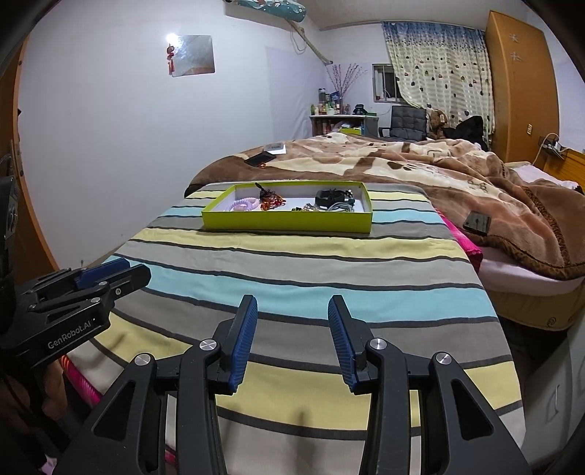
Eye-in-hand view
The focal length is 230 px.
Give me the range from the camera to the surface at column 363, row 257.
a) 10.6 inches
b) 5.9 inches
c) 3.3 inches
a) 10.6 inches
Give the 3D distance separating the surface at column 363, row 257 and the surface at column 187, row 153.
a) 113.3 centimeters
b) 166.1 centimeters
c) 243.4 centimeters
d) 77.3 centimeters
b) 166.1 centimeters
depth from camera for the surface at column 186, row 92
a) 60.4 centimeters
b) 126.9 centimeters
b) 126.9 centimeters
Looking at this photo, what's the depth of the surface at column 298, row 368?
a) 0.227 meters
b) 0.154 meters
b) 0.154 meters
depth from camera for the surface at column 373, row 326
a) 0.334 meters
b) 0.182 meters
b) 0.182 meters
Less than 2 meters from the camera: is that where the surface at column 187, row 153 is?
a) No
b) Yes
b) Yes
